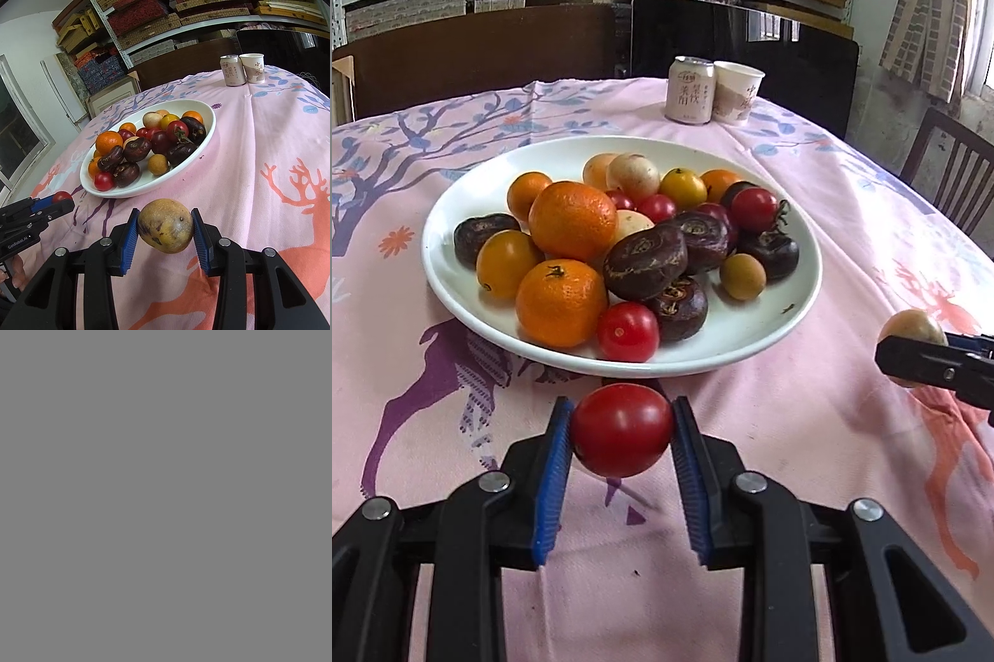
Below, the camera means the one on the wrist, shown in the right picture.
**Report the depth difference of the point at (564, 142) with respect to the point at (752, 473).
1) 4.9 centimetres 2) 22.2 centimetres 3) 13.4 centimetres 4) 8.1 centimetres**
2) 22.2 centimetres

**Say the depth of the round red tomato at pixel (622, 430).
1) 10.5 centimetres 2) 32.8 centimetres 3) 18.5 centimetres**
1) 10.5 centimetres

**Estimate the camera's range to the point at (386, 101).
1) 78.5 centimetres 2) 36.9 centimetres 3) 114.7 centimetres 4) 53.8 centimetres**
1) 78.5 centimetres

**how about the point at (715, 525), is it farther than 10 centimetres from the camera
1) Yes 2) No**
2) No

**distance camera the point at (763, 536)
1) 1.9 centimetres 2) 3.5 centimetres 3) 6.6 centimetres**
3) 6.6 centimetres

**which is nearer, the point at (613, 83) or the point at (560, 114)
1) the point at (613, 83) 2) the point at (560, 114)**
2) the point at (560, 114)

